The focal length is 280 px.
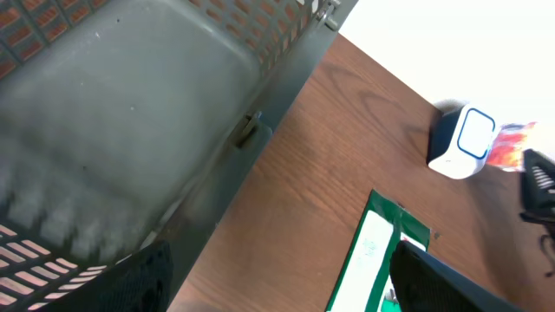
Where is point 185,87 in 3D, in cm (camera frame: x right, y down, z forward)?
(-13.6, -10.0, 40.4)

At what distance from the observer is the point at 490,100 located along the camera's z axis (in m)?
0.547

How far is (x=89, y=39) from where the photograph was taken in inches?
14.60

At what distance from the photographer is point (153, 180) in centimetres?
35.5

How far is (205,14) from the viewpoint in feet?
1.412

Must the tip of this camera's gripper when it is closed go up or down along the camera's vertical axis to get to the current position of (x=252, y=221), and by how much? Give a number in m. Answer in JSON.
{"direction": "down", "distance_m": 0.060}

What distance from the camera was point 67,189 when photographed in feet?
1.045

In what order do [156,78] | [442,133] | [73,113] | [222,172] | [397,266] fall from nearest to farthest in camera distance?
1. [397,266]
2. [222,172]
3. [73,113]
4. [156,78]
5. [442,133]

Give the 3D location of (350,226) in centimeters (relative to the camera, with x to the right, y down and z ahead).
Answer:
(11.6, 11.5, 46.0)

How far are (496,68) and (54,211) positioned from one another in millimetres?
694

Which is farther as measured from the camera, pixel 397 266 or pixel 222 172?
pixel 222 172

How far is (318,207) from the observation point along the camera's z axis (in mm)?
450

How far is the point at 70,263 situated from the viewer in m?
0.282

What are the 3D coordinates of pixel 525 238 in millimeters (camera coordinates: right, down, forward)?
(526, 176, 597)

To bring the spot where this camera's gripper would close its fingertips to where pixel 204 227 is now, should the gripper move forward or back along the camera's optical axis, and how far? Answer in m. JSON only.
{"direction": "forward", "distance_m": 0.025}

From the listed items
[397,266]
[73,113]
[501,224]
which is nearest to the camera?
[397,266]

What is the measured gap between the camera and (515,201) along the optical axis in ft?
2.035

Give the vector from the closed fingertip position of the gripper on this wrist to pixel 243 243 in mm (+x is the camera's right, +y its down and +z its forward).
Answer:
(-50, 87, 299)

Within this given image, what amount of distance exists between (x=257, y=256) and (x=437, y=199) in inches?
14.62

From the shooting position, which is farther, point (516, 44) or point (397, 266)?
point (516, 44)

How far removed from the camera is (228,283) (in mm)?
373

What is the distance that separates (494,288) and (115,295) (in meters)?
0.682

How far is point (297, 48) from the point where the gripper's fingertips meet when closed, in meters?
0.128

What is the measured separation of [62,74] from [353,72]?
47.4 cm

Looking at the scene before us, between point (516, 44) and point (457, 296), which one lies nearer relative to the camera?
point (457, 296)

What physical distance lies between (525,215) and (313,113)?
1.193 feet

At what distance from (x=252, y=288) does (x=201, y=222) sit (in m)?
0.302
